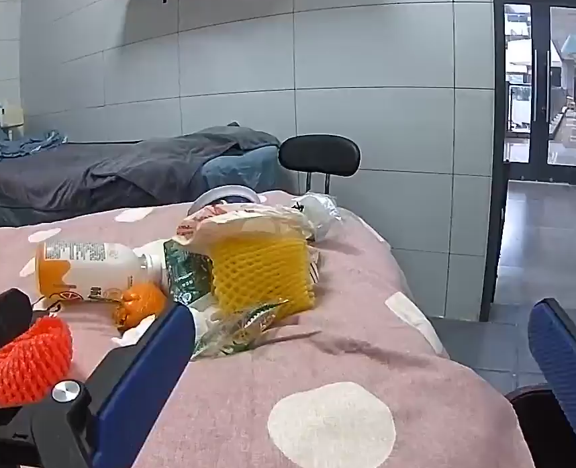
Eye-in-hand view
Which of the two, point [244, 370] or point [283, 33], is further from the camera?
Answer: It would be point [283, 33].
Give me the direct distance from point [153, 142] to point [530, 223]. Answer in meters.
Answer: The distance is about 2.71 meters.
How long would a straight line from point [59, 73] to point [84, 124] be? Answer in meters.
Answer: About 0.44 meters apart.
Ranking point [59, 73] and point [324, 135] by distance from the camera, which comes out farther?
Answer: Probably point [59, 73].
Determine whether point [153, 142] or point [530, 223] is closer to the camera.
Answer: Going with point [153, 142].
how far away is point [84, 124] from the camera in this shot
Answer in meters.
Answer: 2.20 meters, roughly.
